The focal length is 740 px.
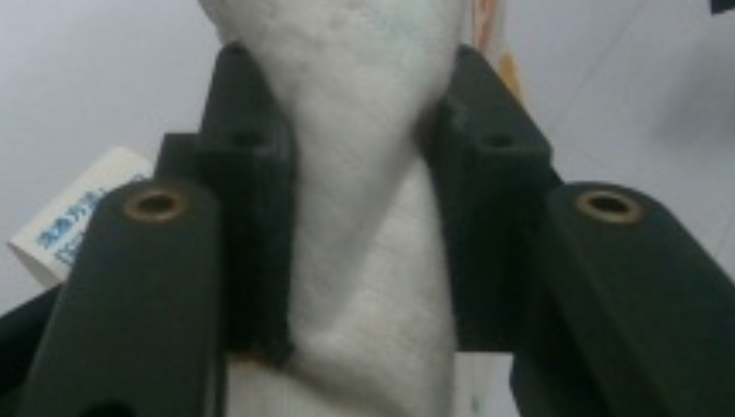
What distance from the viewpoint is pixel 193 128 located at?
32.2cm

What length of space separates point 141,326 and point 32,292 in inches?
9.09

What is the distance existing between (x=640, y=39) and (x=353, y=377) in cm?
39.1

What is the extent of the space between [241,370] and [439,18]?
0.050 m

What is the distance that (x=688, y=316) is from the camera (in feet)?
0.221

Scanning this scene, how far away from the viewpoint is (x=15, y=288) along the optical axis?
0.864 feet

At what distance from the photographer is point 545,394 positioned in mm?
86

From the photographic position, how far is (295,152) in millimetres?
90

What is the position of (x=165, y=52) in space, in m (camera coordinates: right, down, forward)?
(-0.097, -0.074, 0.343)

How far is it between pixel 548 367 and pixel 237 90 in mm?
50

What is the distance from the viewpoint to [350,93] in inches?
3.51

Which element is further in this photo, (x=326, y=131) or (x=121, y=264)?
(x=326, y=131)

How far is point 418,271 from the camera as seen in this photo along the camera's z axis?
0.293 ft

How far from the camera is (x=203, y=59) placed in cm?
34.5

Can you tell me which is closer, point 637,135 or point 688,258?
point 688,258

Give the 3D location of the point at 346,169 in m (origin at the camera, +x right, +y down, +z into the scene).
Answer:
(-0.003, -0.005, 0.088)

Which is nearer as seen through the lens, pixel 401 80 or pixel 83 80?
pixel 401 80

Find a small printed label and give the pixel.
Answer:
[80, 227]

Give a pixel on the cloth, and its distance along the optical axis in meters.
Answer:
(370,15), 0.090 meters
